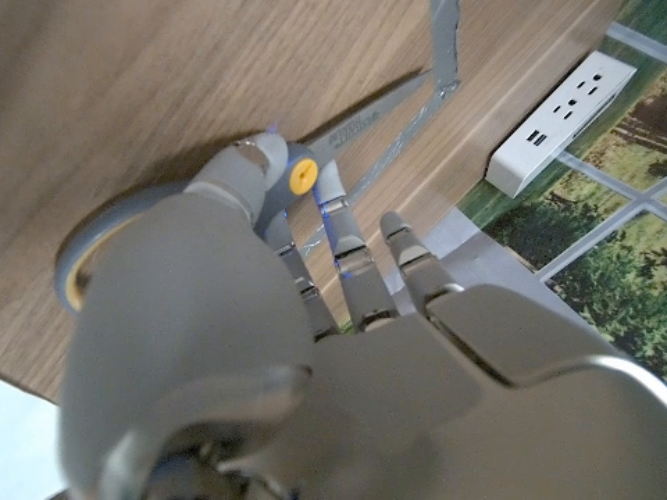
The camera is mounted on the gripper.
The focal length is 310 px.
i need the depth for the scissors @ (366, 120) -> 16.9 centimeters
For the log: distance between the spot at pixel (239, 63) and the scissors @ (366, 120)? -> 8.0 centimeters
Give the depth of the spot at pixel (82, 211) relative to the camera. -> 9.6 centimeters
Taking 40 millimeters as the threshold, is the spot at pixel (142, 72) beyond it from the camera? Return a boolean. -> true
